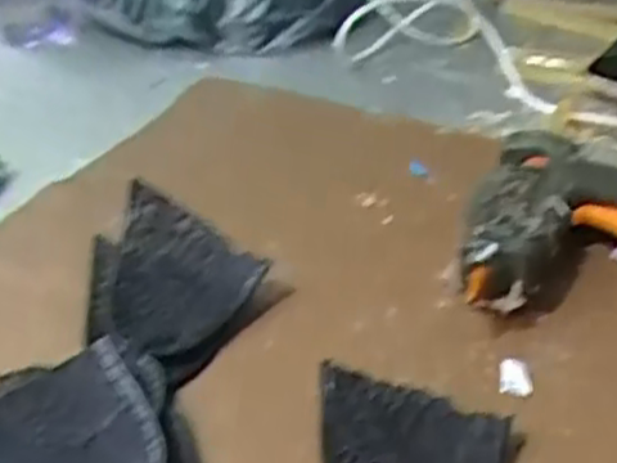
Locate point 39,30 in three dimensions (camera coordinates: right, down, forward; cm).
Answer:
(-25.4, -18.9, 88.7)

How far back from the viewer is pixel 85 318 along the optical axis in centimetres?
50.9

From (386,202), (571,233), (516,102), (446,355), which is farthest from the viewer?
(516,102)

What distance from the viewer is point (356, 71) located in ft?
2.614

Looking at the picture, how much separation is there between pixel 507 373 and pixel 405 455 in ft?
0.251

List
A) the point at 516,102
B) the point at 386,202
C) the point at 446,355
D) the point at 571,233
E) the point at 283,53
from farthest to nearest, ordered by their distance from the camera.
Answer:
the point at 283,53, the point at 516,102, the point at 386,202, the point at 571,233, the point at 446,355

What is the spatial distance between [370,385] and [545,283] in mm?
131

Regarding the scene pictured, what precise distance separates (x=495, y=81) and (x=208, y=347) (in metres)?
0.381

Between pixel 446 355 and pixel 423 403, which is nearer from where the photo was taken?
pixel 423 403

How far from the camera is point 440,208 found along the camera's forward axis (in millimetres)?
581

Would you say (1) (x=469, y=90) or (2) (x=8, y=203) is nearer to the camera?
(2) (x=8, y=203)

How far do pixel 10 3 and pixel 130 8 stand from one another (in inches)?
5.28

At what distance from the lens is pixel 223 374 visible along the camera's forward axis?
466mm

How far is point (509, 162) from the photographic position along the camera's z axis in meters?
0.581

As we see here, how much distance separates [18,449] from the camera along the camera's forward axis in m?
0.414

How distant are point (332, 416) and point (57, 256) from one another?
0.221m

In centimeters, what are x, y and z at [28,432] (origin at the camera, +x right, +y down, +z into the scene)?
(-12.8, 9.2, 42.1)

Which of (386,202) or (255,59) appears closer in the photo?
(386,202)

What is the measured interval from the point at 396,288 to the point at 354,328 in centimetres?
3.9

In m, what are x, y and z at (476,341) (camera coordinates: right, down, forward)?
(0.090, 0.059, 0.491)

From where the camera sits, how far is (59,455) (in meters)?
0.415

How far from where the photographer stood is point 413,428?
0.429 metres

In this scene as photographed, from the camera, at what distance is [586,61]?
762mm
